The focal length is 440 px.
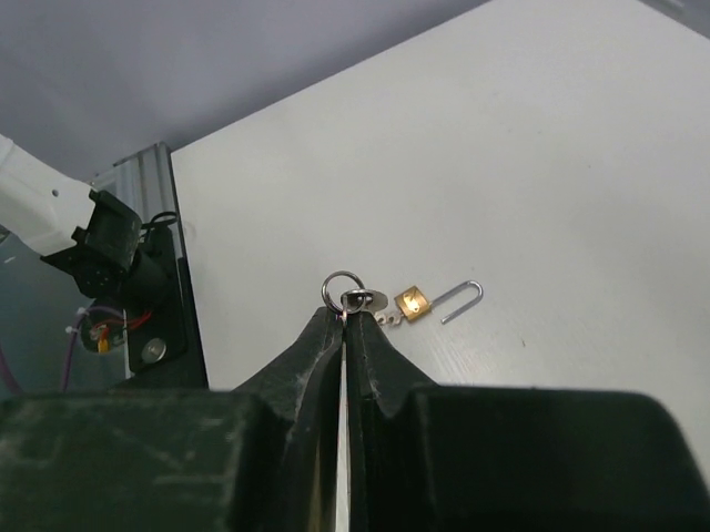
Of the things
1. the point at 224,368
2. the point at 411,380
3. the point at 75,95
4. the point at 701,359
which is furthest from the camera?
the point at 75,95

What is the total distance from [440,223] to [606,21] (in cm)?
39.0

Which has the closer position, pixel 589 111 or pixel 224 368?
pixel 224 368

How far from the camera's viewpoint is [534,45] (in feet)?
1.953

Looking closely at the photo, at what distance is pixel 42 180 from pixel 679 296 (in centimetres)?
56.6

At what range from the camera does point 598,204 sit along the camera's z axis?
445mm

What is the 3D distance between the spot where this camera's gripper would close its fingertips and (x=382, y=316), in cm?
29.4

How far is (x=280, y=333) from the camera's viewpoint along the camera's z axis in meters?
0.464

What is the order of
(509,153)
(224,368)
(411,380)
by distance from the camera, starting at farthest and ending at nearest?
(509,153), (224,368), (411,380)

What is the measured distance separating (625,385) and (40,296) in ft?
2.279

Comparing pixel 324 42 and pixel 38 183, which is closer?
pixel 38 183

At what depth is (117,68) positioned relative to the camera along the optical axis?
598 mm

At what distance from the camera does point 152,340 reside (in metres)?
0.491

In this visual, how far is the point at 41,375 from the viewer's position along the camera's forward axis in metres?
0.517

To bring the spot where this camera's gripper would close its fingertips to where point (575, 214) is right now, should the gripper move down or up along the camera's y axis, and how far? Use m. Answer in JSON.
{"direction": "up", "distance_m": 0.068}

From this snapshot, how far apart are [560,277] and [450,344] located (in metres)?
0.124

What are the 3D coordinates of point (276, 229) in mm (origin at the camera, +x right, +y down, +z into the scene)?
(-94, -41, 542)

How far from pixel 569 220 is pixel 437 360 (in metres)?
0.201

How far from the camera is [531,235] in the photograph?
44.7 centimetres

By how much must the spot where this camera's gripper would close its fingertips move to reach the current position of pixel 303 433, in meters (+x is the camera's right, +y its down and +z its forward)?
(-0.003, -0.001, -0.105)

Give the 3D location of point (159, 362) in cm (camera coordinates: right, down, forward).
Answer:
(-21.2, 11.1, 47.7)

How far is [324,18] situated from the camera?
641 mm

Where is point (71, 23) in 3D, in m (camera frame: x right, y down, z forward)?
(-0.353, -0.300, 0.541)

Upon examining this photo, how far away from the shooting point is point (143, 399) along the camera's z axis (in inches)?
1.30

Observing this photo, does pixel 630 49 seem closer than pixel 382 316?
No

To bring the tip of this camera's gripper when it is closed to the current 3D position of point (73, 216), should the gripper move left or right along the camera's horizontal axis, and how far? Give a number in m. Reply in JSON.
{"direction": "left", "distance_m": 0.252}

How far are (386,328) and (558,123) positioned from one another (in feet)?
1.058
